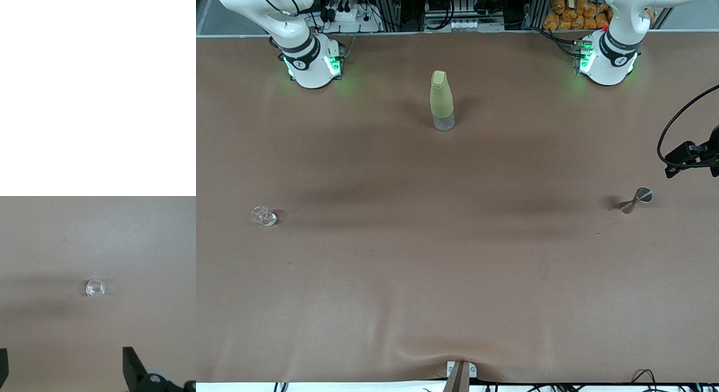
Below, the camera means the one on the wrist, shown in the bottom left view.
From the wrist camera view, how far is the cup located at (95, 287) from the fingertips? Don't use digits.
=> four hundred thirty-five millimetres
